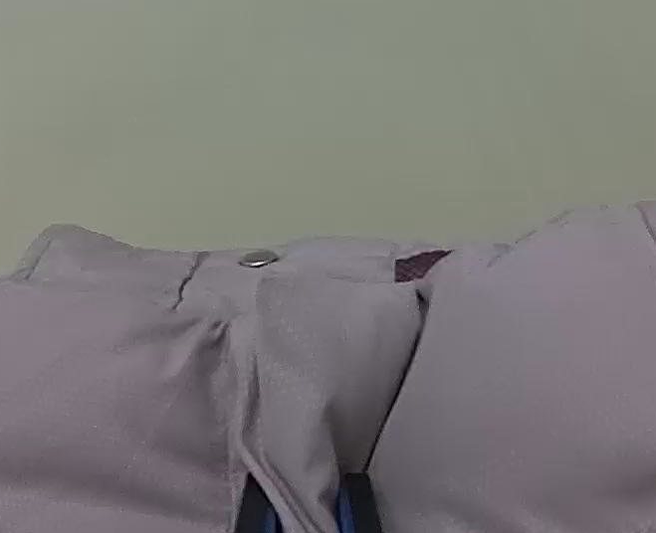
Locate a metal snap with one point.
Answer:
[255, 259]

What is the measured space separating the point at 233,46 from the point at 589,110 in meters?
0.212

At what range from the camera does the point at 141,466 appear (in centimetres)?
12.9

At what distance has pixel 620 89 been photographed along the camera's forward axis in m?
0.278

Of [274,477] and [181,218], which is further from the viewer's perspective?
[181,218]

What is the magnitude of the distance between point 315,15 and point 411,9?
60 millimetres

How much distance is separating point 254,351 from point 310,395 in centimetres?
1.9

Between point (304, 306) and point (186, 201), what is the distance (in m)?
0.149

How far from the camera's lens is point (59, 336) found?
153 millimetres

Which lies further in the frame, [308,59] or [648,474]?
[308,59]

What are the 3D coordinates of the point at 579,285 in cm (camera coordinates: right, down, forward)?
(6.8, 0.4, 15.4)

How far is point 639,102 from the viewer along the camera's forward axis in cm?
27.0

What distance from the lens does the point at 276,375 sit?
0.134 meters

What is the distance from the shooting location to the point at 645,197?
0.236 metres

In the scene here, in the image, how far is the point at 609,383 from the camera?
0.433 ft

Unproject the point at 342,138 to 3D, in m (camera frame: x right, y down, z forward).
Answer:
(0.007, -0.061, 0.286)

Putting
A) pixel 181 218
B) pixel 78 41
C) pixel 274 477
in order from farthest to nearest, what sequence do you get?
1. pixel 78 41
2. pixel 181 218
3. pixel 274 477

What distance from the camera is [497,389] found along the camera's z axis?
0.442 feet
